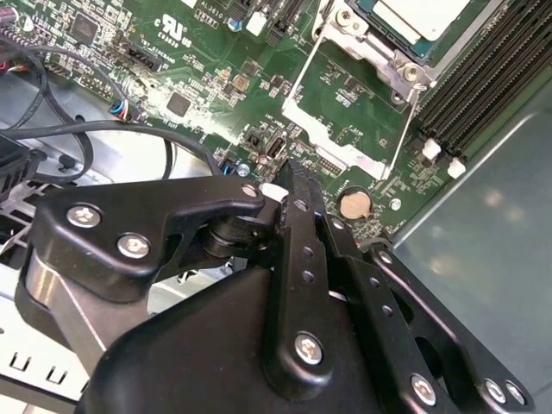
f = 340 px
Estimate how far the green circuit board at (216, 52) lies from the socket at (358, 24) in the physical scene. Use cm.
7.4 cm

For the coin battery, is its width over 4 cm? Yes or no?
No

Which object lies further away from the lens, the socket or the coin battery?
The coin battery

